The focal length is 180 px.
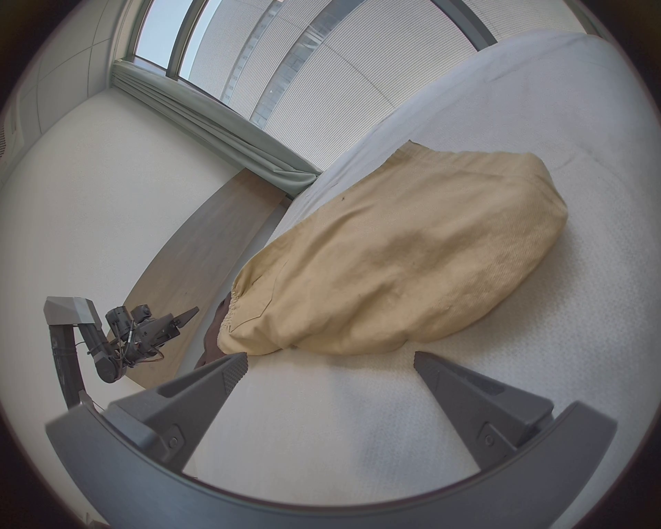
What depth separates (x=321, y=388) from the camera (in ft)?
0.404

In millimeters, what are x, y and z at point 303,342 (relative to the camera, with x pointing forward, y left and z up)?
(149, 23, -68)

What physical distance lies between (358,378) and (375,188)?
214mm

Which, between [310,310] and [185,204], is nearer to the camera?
[310,310]

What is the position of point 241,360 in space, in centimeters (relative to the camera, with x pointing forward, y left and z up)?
(8.6, 4.9, -5.2)

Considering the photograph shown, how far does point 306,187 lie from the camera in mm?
1168

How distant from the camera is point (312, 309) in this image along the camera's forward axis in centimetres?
14.2

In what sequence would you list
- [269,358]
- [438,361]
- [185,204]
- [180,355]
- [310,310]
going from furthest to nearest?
[185,204]
[180,355]
[269,358]
[310,310]
[438,361]

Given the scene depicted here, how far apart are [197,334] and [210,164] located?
1147mm

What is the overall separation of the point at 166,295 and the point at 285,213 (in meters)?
0.855

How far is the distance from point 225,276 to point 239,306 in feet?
2.218

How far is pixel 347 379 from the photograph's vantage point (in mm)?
111

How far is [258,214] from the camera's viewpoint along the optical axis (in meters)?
1.133

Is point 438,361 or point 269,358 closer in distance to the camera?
point 438,361

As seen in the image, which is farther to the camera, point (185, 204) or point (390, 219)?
point (185, 204)

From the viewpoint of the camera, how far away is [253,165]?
1.060 m

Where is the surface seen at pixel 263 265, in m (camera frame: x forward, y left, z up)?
(0.355, 0.134, 0.001)

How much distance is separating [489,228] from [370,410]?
0.366ft

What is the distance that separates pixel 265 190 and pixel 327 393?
1.363 metres

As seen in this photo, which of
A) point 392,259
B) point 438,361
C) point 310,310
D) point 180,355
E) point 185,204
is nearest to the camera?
point 438,361

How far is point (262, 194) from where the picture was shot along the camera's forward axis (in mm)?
1192

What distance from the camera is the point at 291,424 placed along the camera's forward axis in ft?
0.389

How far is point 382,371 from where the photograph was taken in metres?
0.095
